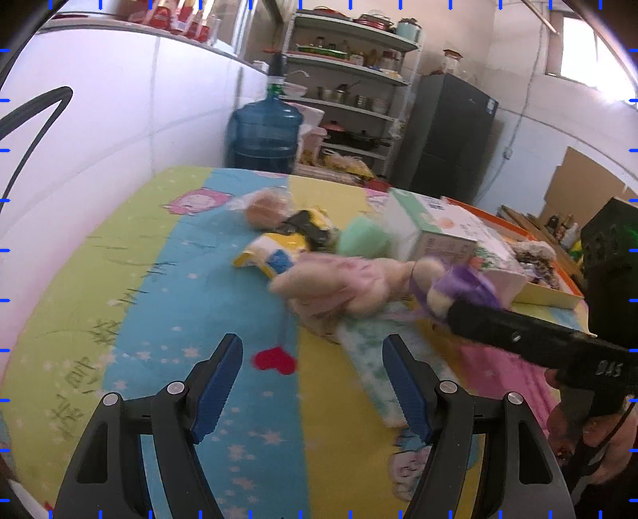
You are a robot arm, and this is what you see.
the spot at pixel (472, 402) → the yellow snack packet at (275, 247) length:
166 millimeters
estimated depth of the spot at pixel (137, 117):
251 millimeters
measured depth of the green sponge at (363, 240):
215 millimeters
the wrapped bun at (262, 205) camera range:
234 millimeters
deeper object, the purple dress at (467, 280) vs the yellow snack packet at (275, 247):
The yellow snack packet
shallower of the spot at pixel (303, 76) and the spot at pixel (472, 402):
The spot at pixel (472, 402)
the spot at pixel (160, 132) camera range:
339 millimeters
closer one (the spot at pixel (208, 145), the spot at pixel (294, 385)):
The spot at pixel (294, 385)
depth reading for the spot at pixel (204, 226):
242 millimeters
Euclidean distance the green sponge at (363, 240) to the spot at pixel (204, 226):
165 millimeters
